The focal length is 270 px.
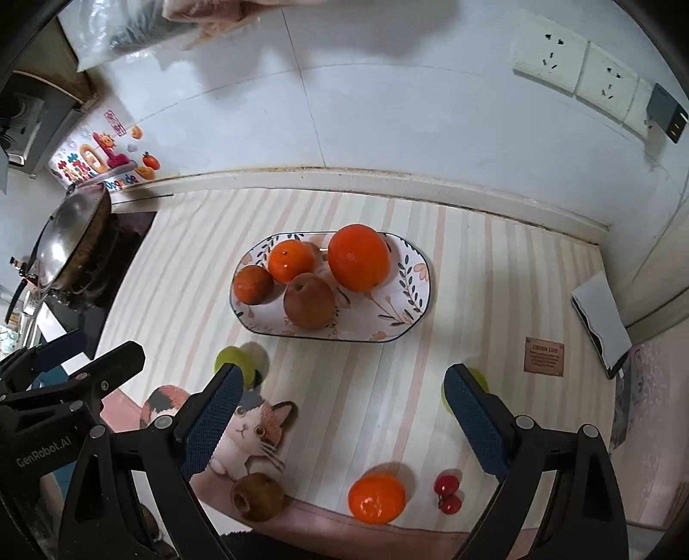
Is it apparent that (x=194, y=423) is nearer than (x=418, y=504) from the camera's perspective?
Yes

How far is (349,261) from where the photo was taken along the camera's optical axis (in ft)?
1.000

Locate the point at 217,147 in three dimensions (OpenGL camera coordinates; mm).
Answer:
(-238, 277, -411)

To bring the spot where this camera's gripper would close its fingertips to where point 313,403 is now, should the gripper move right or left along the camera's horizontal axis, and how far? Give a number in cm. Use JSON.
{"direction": "left", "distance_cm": 3.7}

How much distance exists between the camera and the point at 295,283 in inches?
12.14

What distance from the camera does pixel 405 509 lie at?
9.24 inches

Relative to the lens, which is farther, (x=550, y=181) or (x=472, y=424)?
(x=550, y=181)

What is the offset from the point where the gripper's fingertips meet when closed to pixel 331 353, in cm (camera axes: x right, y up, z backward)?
(-1.5, -4.1, -20.5)

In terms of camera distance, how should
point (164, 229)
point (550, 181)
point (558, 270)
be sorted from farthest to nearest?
point (164, 229)
point (558, 270)
point (550, 181)

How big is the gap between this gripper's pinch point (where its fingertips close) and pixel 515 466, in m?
0.093

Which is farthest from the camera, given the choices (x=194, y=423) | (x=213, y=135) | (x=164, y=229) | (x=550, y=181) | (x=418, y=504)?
(x=164, y=229)

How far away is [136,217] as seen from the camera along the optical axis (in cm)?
54.6

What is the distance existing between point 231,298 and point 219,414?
29.3 cm

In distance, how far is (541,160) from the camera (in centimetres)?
26.7

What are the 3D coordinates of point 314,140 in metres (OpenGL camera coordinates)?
(-0.045, 0.240, -0.369)

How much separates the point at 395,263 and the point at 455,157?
0.611 ft

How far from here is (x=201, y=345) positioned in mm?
364

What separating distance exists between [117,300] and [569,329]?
0.856 metres

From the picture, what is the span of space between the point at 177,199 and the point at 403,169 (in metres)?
0.523

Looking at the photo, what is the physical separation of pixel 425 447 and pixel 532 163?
0.411 m

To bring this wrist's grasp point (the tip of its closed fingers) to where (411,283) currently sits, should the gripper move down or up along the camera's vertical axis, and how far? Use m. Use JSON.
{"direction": "up", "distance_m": 0.049}

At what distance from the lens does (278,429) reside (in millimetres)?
300

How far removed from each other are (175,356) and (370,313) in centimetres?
31.8

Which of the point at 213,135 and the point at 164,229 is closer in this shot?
the point at 213,135

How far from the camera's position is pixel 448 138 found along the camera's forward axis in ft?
0.997

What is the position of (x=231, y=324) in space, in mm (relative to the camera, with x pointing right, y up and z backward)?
(-166, -46, -372)

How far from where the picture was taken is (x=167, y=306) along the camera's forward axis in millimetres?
405
